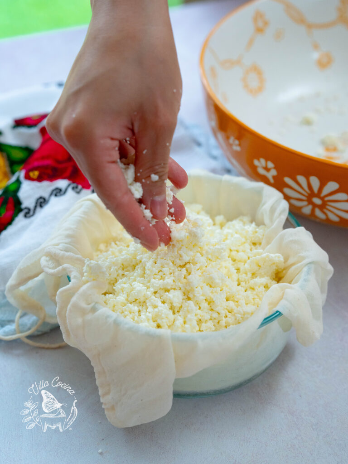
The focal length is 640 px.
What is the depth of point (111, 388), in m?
0.474
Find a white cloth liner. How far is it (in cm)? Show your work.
Position in the image: (157, 350)
Edges: (13, 304), (326, 257)
Apparent span = sqrt((326 - 13)^2 + (304 - 257)^2) = 317 px
True span: about 24.0 cm
Distance from the camera = focal length * true span / apparent span = 640 * 24.0 / 317 = 48.5 cm
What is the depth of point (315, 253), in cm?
50.3
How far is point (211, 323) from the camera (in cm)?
47.7
